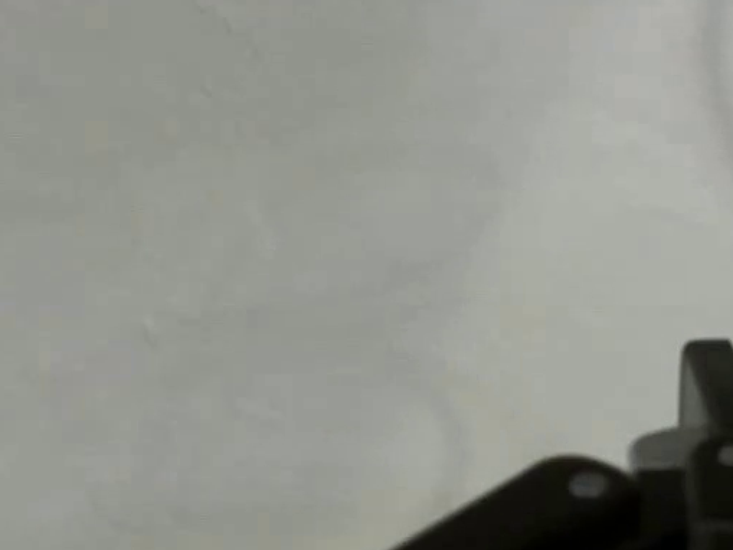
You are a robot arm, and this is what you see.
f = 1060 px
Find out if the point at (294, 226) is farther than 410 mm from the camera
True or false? False
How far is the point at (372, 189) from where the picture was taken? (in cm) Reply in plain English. The z-distance from the camera to the point at (372, 189) is 32.5 cm.
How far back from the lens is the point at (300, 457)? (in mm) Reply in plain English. From the viewpoint of this photo, the point at (300, 457) is 309 mm away.
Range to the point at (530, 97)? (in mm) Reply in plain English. The distance from the camera to the point at (530, 97) is 339 mm.
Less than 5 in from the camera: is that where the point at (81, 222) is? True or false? False
